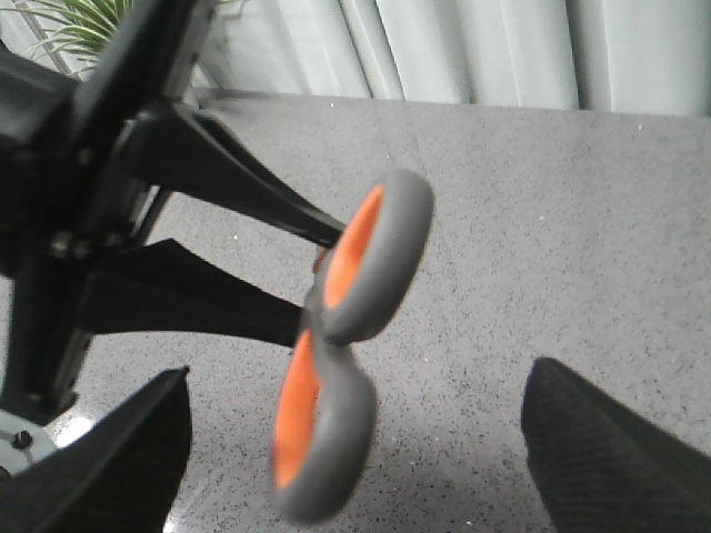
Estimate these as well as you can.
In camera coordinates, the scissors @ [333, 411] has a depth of 4 inches.
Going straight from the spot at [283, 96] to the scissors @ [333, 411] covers 39 inches.
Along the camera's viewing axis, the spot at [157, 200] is 7 inches out.
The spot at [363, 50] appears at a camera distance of 32 inches.
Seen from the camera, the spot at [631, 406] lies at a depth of 14 inches.
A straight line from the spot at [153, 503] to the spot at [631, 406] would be 13 inches long.
